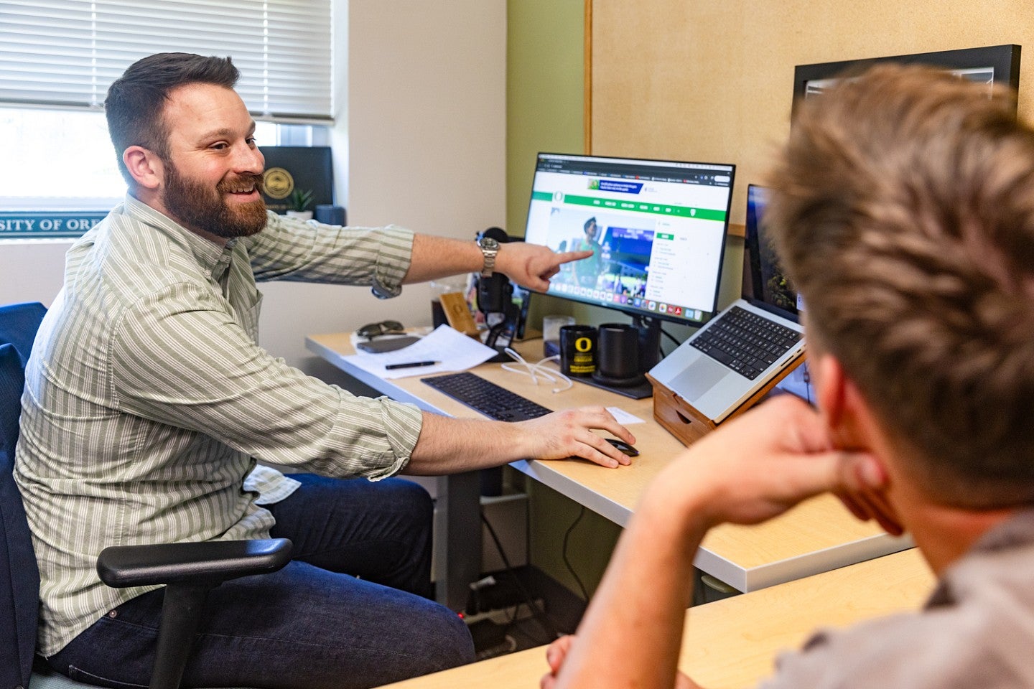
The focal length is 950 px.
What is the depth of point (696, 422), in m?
1.680
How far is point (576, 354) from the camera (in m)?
2.143
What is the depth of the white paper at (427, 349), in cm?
238.9
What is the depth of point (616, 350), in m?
2.049
